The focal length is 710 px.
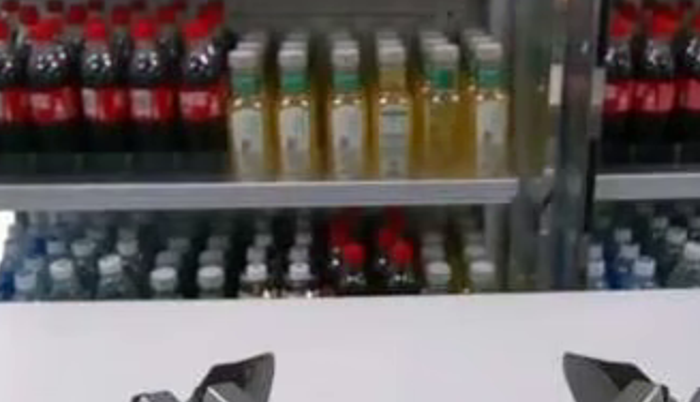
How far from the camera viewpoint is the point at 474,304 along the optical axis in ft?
1.783

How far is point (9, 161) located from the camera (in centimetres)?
108.0

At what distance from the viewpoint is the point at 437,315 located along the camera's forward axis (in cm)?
53.0

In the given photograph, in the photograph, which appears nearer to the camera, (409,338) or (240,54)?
(409,338)

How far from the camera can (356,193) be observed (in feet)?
3.493

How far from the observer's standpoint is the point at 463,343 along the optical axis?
494mm

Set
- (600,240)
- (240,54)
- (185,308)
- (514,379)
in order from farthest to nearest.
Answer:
1. (600,240)
2. (240,54)
3. (185,308)
4. (514,379)

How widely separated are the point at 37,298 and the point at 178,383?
77.8cm

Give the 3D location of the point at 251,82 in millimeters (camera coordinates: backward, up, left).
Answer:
(-1045, 175, 144)

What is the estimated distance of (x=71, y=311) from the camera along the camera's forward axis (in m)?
0.545

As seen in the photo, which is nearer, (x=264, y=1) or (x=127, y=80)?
(x=127, y=80)

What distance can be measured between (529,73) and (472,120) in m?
0.114

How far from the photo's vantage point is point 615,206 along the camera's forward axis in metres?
1.337

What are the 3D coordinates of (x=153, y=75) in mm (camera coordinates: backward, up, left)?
(-1038, 183, 286)

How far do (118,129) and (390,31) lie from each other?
454 millimetres

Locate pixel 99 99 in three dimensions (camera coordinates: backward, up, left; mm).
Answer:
(-1042, 149, 365)

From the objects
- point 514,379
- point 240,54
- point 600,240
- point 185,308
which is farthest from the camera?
point 600,240

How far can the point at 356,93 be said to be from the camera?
105.4 centimetres

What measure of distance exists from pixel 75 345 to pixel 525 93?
743 mm

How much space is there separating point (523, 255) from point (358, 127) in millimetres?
324

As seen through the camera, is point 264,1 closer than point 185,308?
No

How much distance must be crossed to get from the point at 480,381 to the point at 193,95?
72.5 cm

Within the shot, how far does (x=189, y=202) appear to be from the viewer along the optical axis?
1.067 meters
